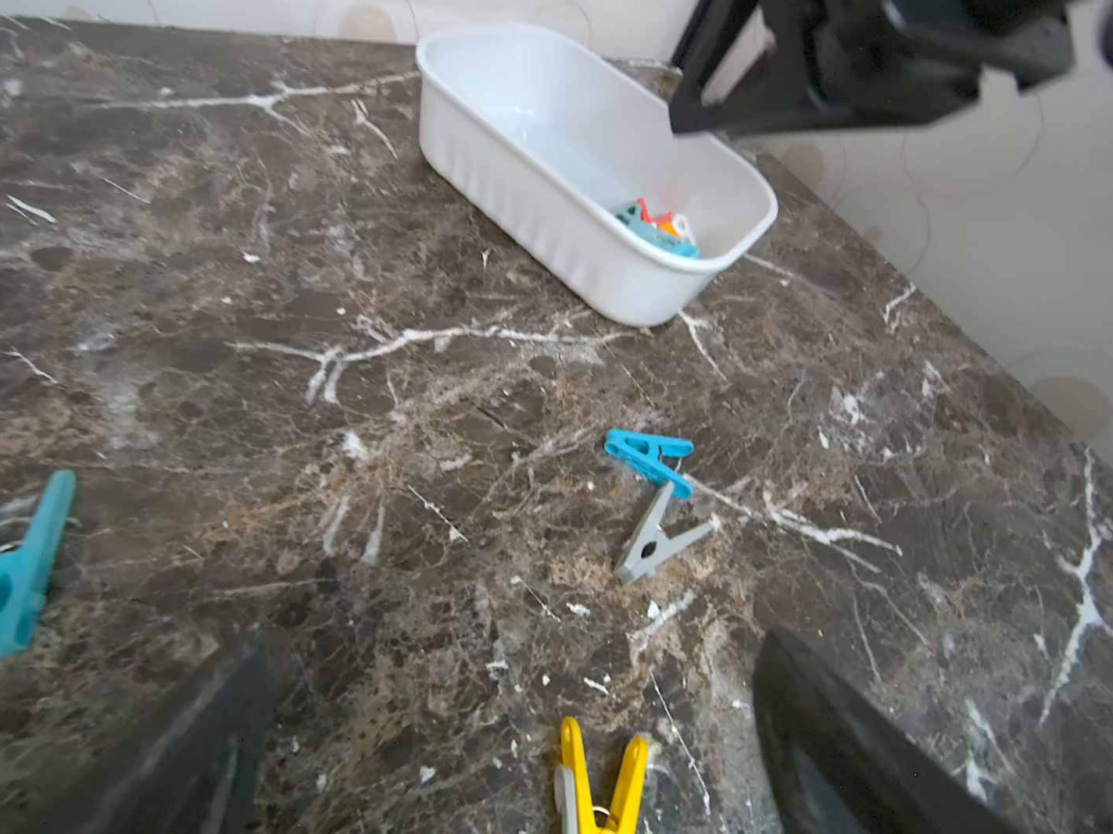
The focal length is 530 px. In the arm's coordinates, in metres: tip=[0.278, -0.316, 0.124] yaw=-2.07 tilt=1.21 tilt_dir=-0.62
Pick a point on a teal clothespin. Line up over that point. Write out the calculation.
Teal clothespin: pixel (8, 570)
Where the gripper would land: (406, 752)
Error right in the picture ~ -0.134 m
Error up in the picture ~ 0.040 m
Picture right, in the arm's axes = (cos(yaw), sin(yaw)) = (cos(-2.07), sin(-2.07)) = (-0.479, -0.878)
Picture up, in the arm's axes = (-sin(yaw), cos(yaw)) = (0.878, -0.479)
Move = error right * picture right + error up * picture up = -0.134 * (-0.479, -0.878) + 0.040 * (0.878, -0.479) = (0.099, 0.098) m
Goal = tip + move = (0.278, -0.316) + (0.099, 0.098) = (0.377, -0.218) m
Length of the move = sqrt(0.099**2 + 0.098**2) = 0.139 m
Already lined up (within 0.02 m)? 0.139 >= 0.02, so no
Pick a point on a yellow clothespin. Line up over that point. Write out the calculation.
Yellow clothespin: pixel (628, 793)
Where the gripper would land: (406, 752)
Error right in the picture ~ 0.075 m
Error up in the picture ~ -0.009 m
Picture right, in the arm's axes = (cos(yaw), sin(yaw)) = (cos(-2.07), sin(-2.07)) = (-0.479, -0.878)
Picture up, in the arm's axes = (-sin(yaw), cos(yaw)) = (0.878, -0.479)
Move = error right * picture right + error up * picture up = 0.075 * (-0.479, -0.878) + (-0.009) * (0.878, -0.479) = (-0.044, -0.062) m
Goal = tip + move = (0.278, -0.316) + (-0.044, -0.062) = (0.234, -0.378) m
Length of the move = sqrt((-0.044)**2 + (-0.062)**2) = 0.076 m
Already lined up (within 0.02 m)? 0.076 >= 0.02, so no
